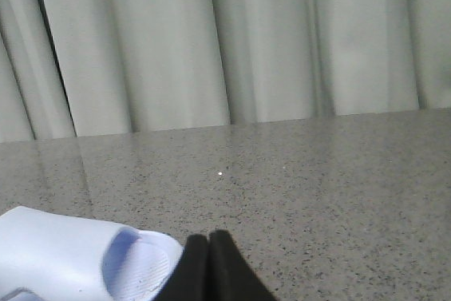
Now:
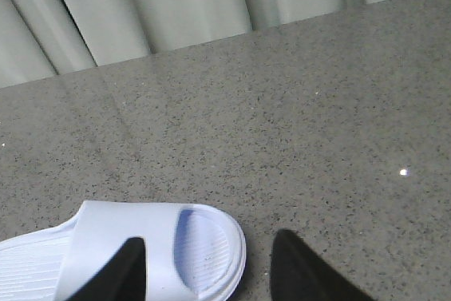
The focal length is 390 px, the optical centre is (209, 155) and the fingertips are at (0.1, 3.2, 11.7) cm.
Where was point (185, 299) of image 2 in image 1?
out of view
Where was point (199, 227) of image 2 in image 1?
[141, 254]
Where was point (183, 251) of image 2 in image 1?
[117, 275]
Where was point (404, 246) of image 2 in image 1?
[363, 290]
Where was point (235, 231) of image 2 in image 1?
[179, 251]
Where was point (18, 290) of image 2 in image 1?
out of view
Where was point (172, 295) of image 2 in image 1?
out of view
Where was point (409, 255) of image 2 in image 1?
[368, 298]
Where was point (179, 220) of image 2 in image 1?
[116, 237]
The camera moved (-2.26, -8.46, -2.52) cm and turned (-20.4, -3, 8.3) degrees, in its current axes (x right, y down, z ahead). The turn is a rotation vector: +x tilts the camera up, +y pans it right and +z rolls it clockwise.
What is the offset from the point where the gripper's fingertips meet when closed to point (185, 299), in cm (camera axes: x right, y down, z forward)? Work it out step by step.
In image 1: out of view, so can't triangulate
Depth by eye ≈ 26.2 cm
Right of the camera = (x - centre x) × depth / focal length = (185 - 209) × 26.2 / 390 = -1.6 cm
Down from the camera = (y - centre y) × depth / focal length = (299 - 155) × 26.2 / 390 = 9.7 cm
From the fingertips = (right, down, depth) - fingertips = (-1.6, 9.7, 26.2) - (0.1, 3.2, 11.7) = (-1.7, 6.5, 14.5) cm
Between the fingers? no
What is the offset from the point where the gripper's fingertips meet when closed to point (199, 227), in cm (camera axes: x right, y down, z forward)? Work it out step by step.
In image 1: (141, 254)
Lens distortion: small
Corrected for the turn = (141, 254) rotated by (20.4, 3, -8.3) degrees = (168, 120)
Shift in y = 120 - 227 = -107 px
Pixels from centre = 120 - 155 = -35 px
Depth = (focal length × move down - pixels from centre × move ahead) / shift = (390 × (-8.46) - (-35) × (-2.52)) / (-107) = (-3299.4 - 88.2) / (-107) = -3387.6 / (-107) = 31.7 cm
Right of the camera = (x - centre x) × depth / focal length = (199 - 209) × 31.7 / 390 = -0.8 cm
Down from the camera = (y - centre y) × depth / focal length = (227 - 155) × 31.7 / 390 = 5.9 cm
From the fingertips = (right, down, depth) - fingertips = (-0.8, 5.9, 31.7) - (0.1, 3.2, 11.7) = (-0.9, 2.7, 20.0) cm
Between the fingers? no
